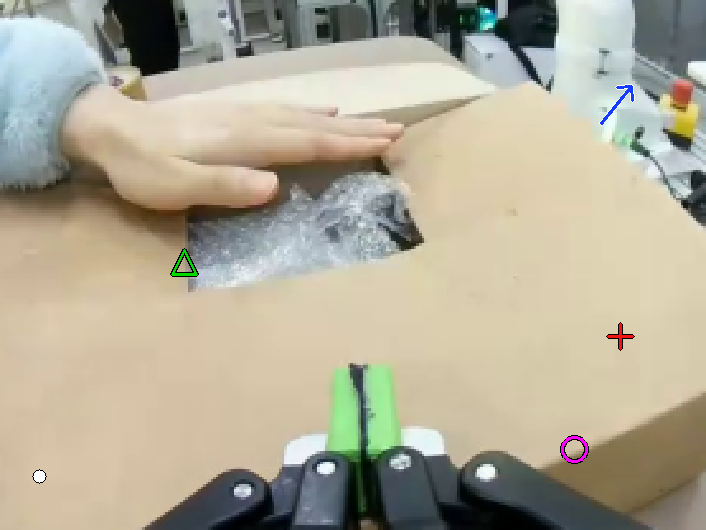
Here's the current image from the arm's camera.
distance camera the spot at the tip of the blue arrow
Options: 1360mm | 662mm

662mm

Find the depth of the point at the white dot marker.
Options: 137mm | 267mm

137mm

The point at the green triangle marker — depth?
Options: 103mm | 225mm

225mm

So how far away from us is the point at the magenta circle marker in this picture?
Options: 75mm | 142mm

142mm

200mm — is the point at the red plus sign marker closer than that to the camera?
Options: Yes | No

Yes

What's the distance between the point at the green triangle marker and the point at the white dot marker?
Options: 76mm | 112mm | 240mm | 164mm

112mm

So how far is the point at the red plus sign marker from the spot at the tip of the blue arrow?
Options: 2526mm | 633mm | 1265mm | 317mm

633mm

